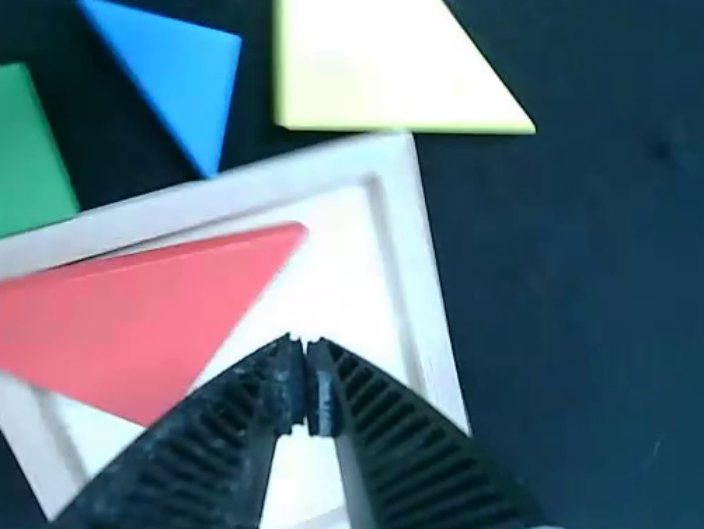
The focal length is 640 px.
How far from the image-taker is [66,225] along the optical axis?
0.161 m

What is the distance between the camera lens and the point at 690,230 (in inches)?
8.45

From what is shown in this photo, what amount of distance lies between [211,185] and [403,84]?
0.060 meters

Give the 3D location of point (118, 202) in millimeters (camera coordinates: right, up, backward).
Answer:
(-60, 16, -164)

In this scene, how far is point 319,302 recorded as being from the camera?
0.602 ft

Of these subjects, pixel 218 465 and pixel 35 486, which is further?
pixel 35 486

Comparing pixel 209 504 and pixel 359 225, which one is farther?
pixel 359 225

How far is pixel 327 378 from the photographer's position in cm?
11.9

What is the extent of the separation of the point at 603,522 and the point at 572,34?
17.5 centimetres

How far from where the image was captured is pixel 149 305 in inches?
6.66

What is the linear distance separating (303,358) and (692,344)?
0.542 feet

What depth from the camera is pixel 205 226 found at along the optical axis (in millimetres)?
173

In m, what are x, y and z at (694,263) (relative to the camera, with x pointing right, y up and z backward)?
(0.117, 0.000, -0.219)

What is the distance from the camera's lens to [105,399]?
0.568 ft

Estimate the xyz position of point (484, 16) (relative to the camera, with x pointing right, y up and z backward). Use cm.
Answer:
(3.6, 6.8, -17.5)

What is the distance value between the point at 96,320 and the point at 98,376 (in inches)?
0.62

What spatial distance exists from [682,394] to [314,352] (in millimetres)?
170

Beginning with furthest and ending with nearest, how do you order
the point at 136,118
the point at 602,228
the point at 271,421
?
1. the point at 602,228
2. the point at 136,118
3. the point at 271,421

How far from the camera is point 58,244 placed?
0.162 metres

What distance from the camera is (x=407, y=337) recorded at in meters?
0.196

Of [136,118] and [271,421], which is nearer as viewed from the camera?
[271,421]

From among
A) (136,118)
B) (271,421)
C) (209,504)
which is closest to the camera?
(209,504)
